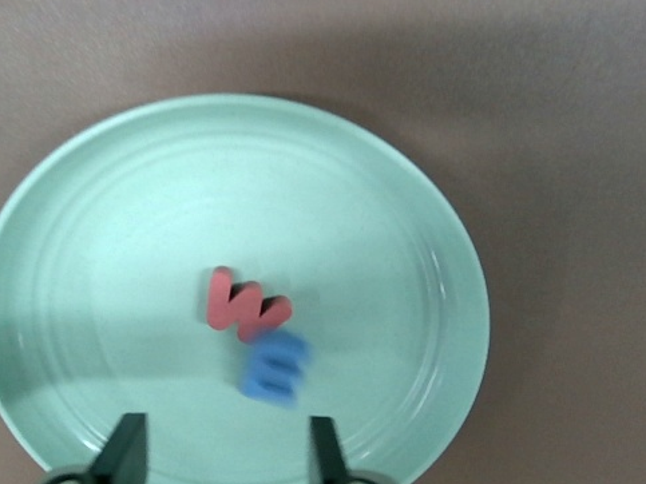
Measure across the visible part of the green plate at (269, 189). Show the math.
True size ≈ 19.5 cm
Edges: (5, 421), (452, 209)
Size in pixels = √((452 − 5)² + (421 − 209)²) = 495 px
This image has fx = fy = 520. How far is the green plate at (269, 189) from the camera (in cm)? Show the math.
Depth = focal length × true size ÷ size in pixels = 520 × 19.5 ÷ 495 = 20.5 cm
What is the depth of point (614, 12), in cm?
18.1
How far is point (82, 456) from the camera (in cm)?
23.7
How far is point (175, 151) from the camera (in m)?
0.189
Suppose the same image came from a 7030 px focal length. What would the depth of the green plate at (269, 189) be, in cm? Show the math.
Depth = focal length × true size ÷ size in pixels = 7030 × 19.5 ÷ 495 = 276.9 cm
